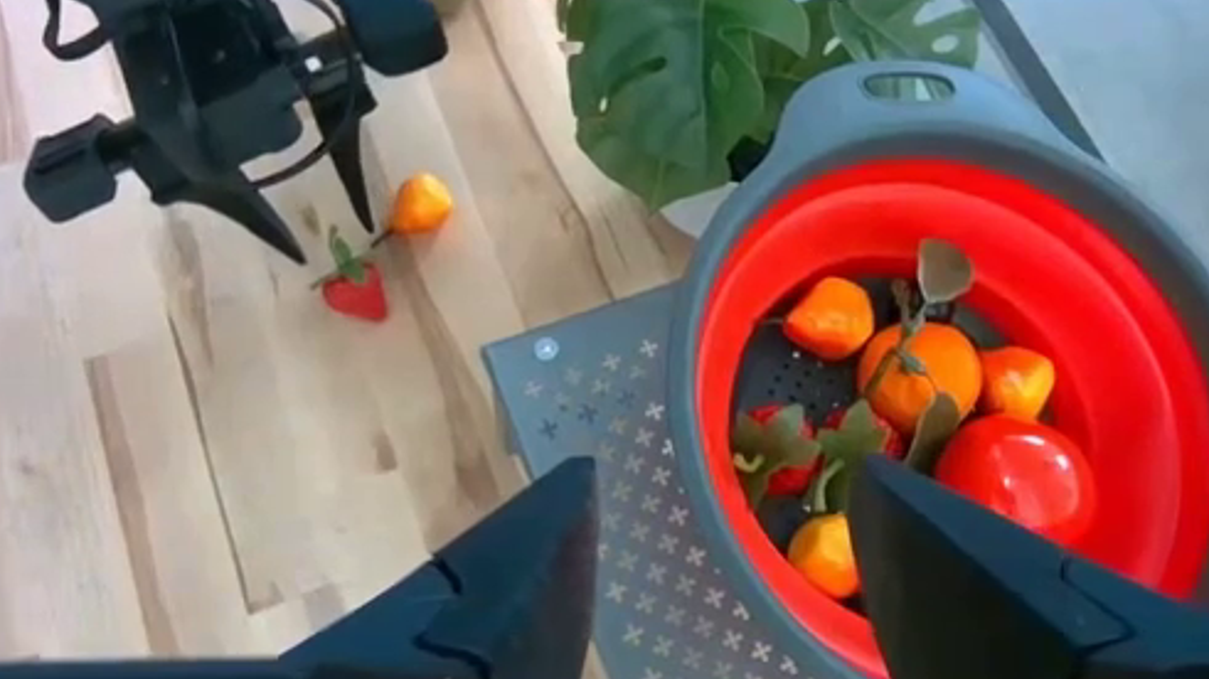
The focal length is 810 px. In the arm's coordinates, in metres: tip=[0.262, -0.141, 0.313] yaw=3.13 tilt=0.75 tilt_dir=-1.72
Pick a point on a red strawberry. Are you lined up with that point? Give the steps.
Red strawberry: at (794, 478)
Going straight down, the gripper lands at: (631, 612)
Gap right in the picture ≈ 0.054 m
Gap up in the picture ≈ 0.043 m
Picture right, in the arm's axes = (cos(yaw), sin(yaw)) = (cos(3.13), sin(3.13)) = (-1.000, 0.012)
Picture up, in the arm's axes = (-sin(yaw), cos(yaw)) = (-0.012, -1.000)
Move = gap right × picture right + gap up × picture up = 0.054 × (-1.000, 0.012) + 0.043 × (-0.012, -1.000) = (-0.055, -0.042) m
Goal = tip + move = (0.262, -0.141) + (-0.055, -0.042) = (0.207, -0.183) m
Length of the move = √((-0.055)² + (-0.042)²) = 0.069 m
Lined up (within 0.02 m)? 0.069 ≥ 0.02, so no
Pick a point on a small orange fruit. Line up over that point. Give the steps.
Small orange fruit: at (821, 547)
Going straight down, the gripper lands at: (631, 612)
Gap right in the picture ≈ 0.061 m
Gap up in the picture ≈ 0.020 m
Picture right, in the arm's axes = (cos(yaw), sin(yaw)) = (cos(3.13), sin(3.13)) = (-1.000, 0.012)
Picture up, in the arm's axes = (-sin(yaw), cos(yaw)) = (-0.012, -1.000)
Move = gap right × picture right + gap up × picture up = 0.061 × (-1.000, 0.012) + 0.020 × (-0.012, -1.000) = (-0.061, -0.019) m
Goal = tip + move = (0.262, -0.141) + (-0.061, -0.019) = (0.201, -0.160) m
Length of the move = √((-0.061)² + (-0.019)²) = 0.064 m
Lined up before moving (within 0.02 m)? 0.064 ≥ 0.02, so no
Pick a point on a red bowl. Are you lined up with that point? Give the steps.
Red bowl: at (1067, 293)
Going straight down, the gripper lands at: (631, 612)
Gap right in the picture ≈ 0.160 m
Gap up in the picture ≈ 0.113 m
Picture right, in the arm's axes = (cos(yaw), sin(yaw)) = (cos(3.13), sin(3.13)) = (-1.000, 0.012)
Picture up, in the arm's axes = (-sin(yaw), cos(yaw)) = (-0.012, -1.000)
Move = gap right × picture right + gap up × picture up = 0.160 × (-1.000, 0.012) + 0.113 × (-0.012, -1.000) = (-0.161, -0.111) m
Goal = tip + move = (0.262, -0.141) + (-0.161, -0.111) = (0.101, -0.252) m
Length of the move = √((-0.161)² + (-0.111)²) = 0.196 m
Lined up (within 0.02 m)? 0.196 ≥ 0.02, so no
